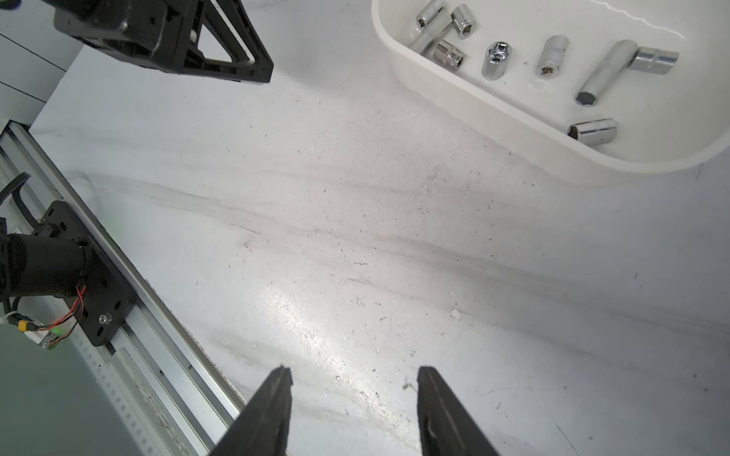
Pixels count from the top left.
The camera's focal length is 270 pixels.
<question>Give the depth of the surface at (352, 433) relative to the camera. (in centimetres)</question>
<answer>23.1 centimetres</answer>
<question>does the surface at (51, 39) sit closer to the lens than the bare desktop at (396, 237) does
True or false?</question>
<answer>false</answer>
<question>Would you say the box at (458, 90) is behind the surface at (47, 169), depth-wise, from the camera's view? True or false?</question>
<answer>false</answer>
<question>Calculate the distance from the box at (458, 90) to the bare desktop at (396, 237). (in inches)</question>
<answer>4.7 inches</answer>
